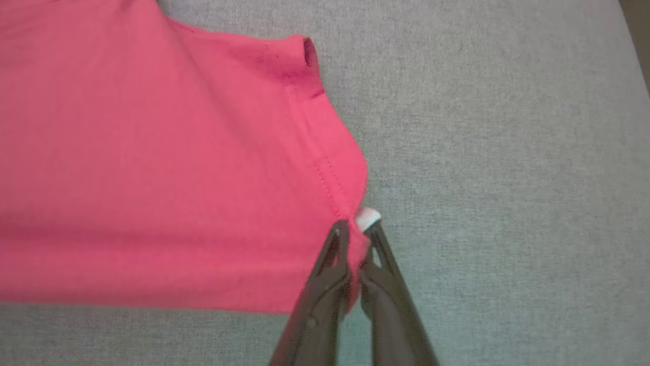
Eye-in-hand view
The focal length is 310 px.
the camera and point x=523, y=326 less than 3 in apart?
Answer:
No.
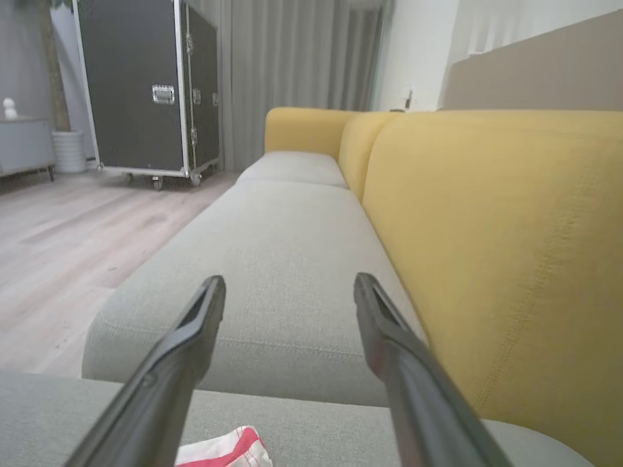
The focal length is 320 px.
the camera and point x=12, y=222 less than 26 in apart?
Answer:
No.
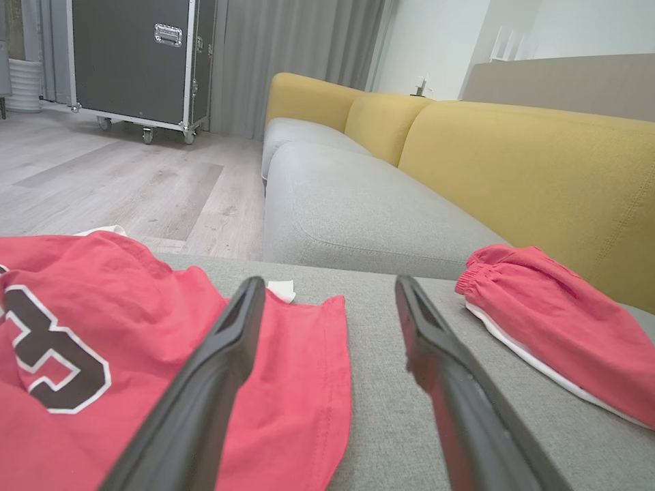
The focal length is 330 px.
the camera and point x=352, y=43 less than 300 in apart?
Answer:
Yes.
